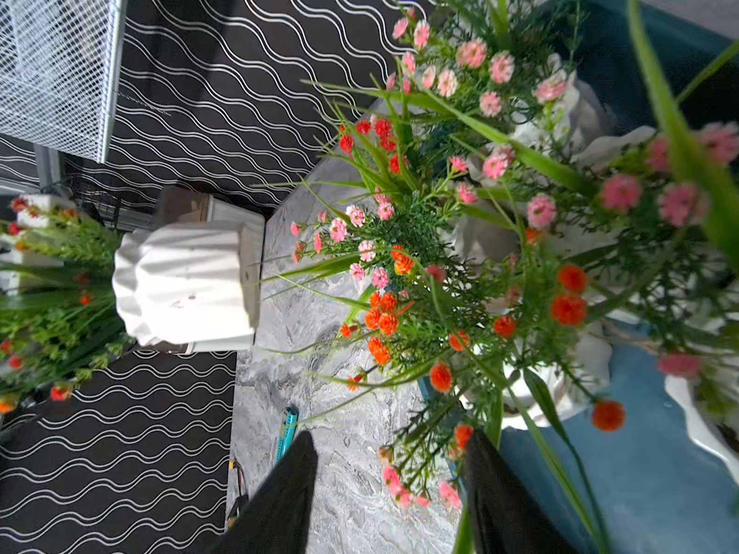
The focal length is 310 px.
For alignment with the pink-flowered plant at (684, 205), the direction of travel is right.
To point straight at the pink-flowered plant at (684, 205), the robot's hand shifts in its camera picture up.
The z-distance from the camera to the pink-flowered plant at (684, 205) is 0.080 m.
